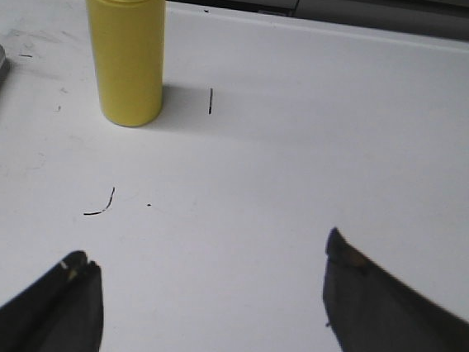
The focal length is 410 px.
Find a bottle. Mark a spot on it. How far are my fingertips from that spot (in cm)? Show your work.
Where the fingertips would meet: at (212, 277), depth ≈ 11.7 cm
Bottle: at (126, 6), depth ≈ 29.6 cm
Ahead = object depth − fingertip depth = 29.6 − 11.7 = 17.9 cm
Right of the fingertips ≈ -5.8 cm
Down from the fingertips ≈ -14.7 cm
Straight-line distance = √(ahead² + right² + down²) = √(17.9² + (-5.8)² + (-14.7)²) = 23.9 cm
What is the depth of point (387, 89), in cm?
49.0
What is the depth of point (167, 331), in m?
0.309
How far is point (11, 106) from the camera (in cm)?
41.1
